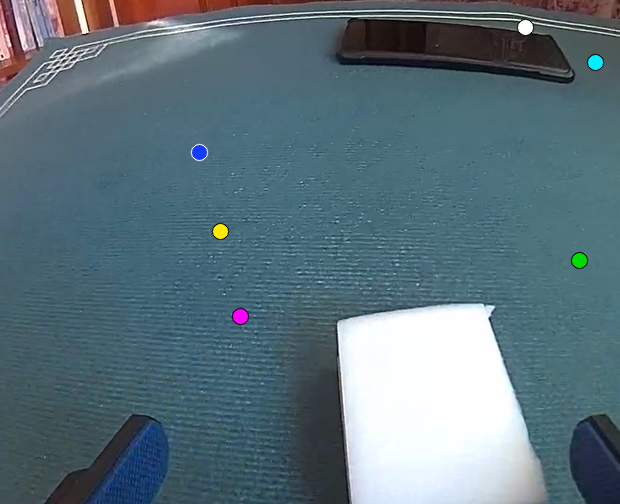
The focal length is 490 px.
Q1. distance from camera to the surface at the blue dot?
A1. Depth: 25.1 centimetres.

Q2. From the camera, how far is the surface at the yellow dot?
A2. The depth is 20.6 centimetres.

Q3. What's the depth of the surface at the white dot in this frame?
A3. It's roughly 35.1 centimetres from the lens.

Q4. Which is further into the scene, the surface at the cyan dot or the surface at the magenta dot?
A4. The surface at the cyan dot is farther.

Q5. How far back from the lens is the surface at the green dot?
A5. Depth: 17.5 centimetres.

